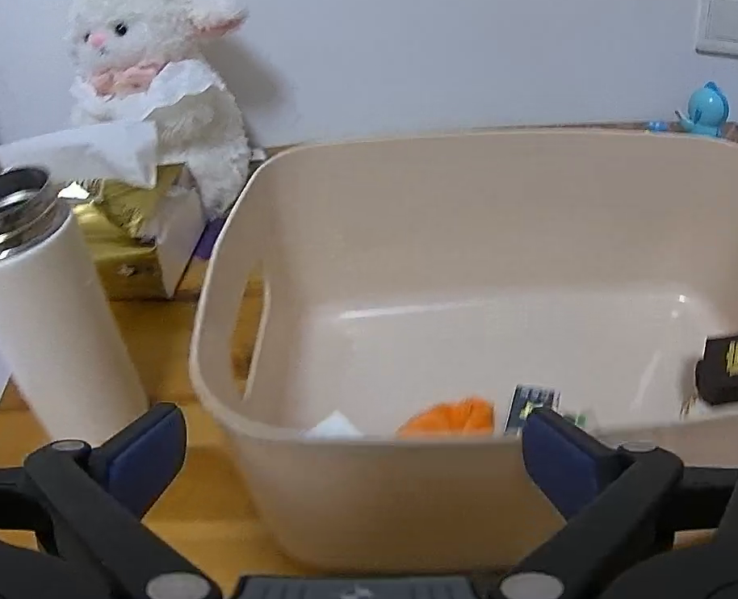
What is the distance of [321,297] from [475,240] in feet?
0.335

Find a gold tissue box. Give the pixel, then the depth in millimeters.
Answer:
(130,236), 401 millimeters

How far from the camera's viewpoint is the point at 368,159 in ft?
1.093

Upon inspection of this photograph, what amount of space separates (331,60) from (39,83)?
1.013 ft

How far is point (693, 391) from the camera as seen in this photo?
322mm

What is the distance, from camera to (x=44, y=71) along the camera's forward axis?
0.525 meters

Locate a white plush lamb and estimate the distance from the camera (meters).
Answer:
(162,74), 0.434 meters

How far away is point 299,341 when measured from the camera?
362 mm

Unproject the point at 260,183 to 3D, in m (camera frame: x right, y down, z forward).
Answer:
(-0.056, -0.060, 0.306)

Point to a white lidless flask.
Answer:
(53,308)

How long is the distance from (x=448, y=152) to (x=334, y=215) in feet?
0.249

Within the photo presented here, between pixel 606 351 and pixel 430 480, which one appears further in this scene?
pixel 606 351

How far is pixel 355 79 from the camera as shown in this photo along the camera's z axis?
0.580 meters

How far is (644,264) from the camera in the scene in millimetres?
373

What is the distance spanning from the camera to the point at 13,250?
0.748 feet

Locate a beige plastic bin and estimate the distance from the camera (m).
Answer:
(517, 195), 0.349 m

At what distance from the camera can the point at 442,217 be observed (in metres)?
0.358

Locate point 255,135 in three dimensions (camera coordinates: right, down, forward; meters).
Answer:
(-0.118, -0.171, 0.605)

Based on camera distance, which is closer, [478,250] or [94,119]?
[478,250]

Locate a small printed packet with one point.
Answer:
(531, 400)

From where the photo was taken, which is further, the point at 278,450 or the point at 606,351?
the point at 606,351

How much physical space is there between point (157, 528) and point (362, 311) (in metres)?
0.186
